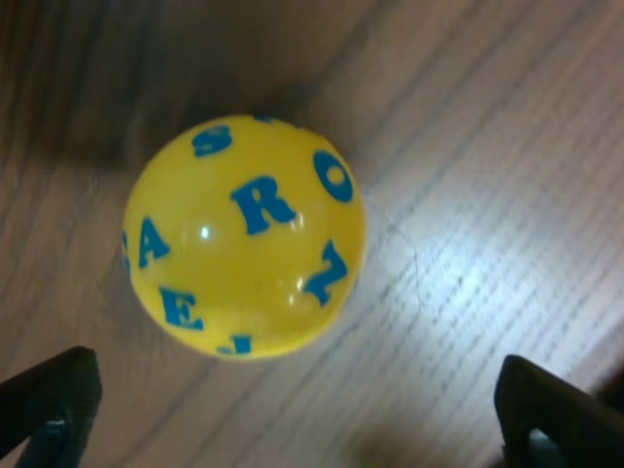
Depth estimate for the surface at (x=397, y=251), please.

Estimated at 6 in.

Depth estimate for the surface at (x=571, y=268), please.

Estimated at 6 in.

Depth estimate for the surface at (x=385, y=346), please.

Estimated at 7 in.

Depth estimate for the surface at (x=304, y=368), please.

Estimated at 7 in.

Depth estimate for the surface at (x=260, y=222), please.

Estimated at 3 in.

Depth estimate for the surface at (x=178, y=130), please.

Estimated at 5 in.

